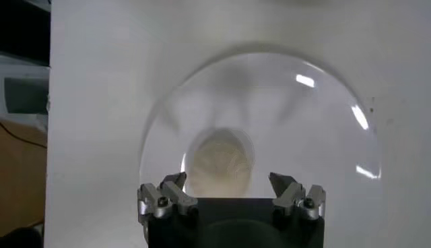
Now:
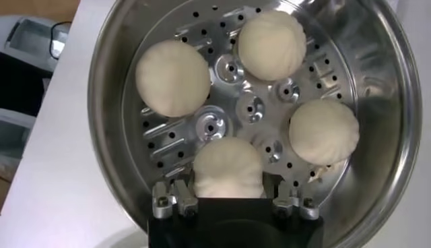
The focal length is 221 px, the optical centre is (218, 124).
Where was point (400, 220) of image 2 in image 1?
out of view
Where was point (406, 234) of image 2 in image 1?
out of view
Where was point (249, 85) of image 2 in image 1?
out of view
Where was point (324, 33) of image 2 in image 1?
out of view
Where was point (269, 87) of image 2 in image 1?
out of view
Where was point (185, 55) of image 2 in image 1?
out of view
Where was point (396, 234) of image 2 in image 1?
out of view
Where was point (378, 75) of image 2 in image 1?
out of view
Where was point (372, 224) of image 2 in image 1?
out of view
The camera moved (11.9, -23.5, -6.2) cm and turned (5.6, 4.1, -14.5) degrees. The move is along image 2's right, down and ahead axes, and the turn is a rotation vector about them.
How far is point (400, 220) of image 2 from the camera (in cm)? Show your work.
In image 1: out of view, so can't triangulate
Depth: about 39.4 cm
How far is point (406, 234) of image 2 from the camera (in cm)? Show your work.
In image 1: out of view, so can't triangulate
Depth: about 39.3 cm
